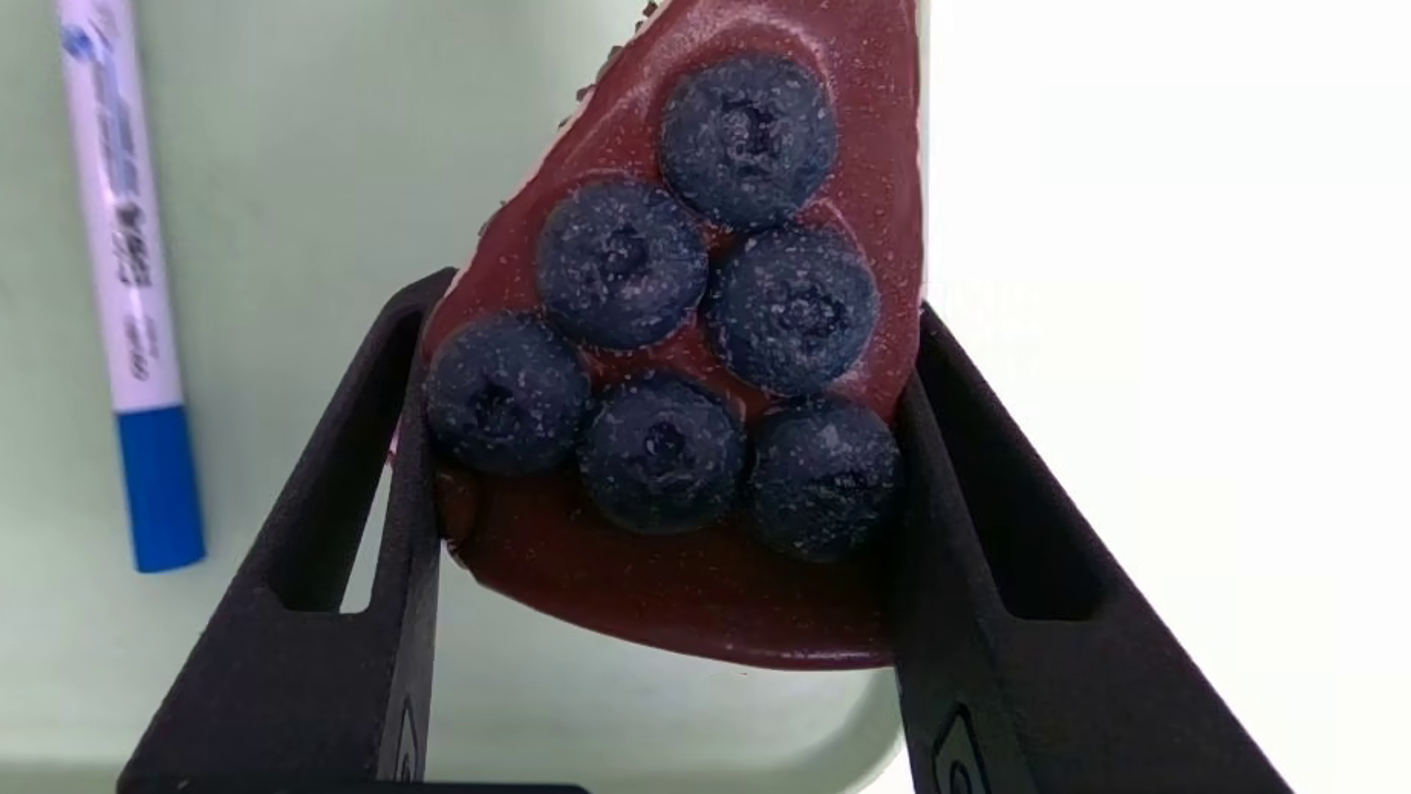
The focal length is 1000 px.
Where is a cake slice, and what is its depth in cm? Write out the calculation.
Position in the image: (669, 344)
Edge pixels: (512, 200), (920, 236)
Span in the image = sqrt((920 - 512)^2 + (236 - 200)^2) = 410 px
Actual span: about 4.4 cm
Distance from the camera = focal length * actual span / span in the image = 1000 * 4.4 / 410 = 10.7 cm
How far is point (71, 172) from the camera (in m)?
0.244
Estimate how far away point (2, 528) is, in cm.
24.6
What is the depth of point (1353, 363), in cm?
24.2
